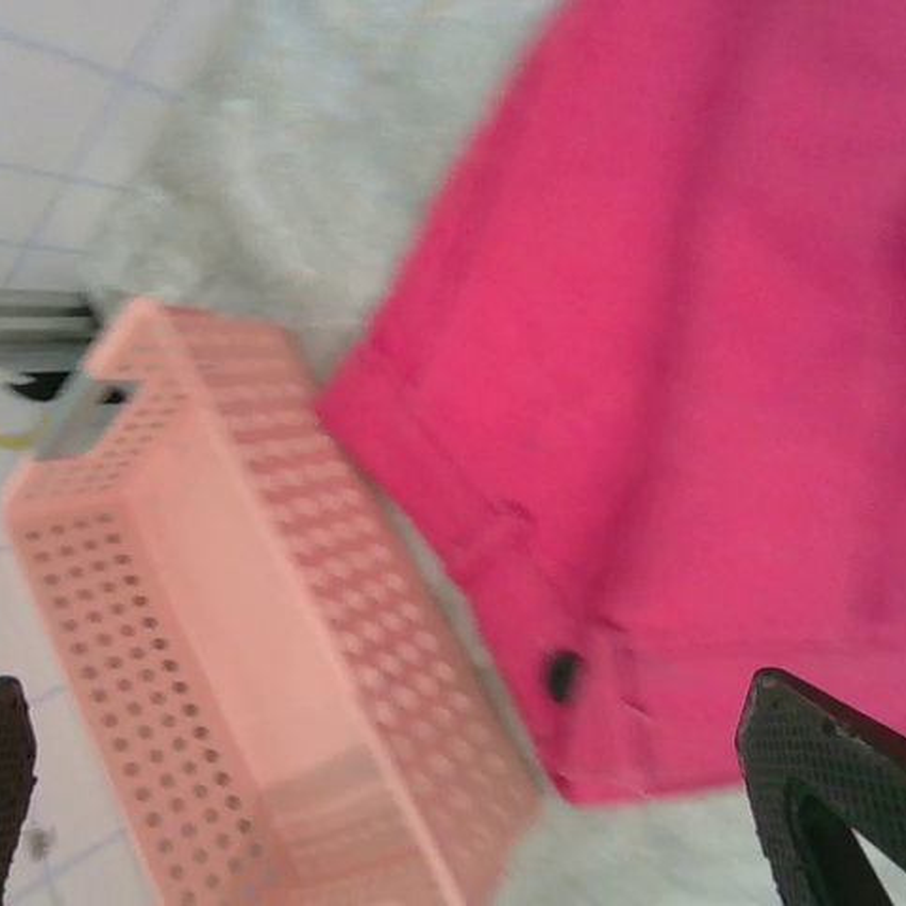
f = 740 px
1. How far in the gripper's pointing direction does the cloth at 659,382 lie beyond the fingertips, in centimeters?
About 18.8 centimeters, forward only.
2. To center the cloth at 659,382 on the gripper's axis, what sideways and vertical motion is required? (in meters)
You'd move 0.103 meters to the right and 0.025 meters down.
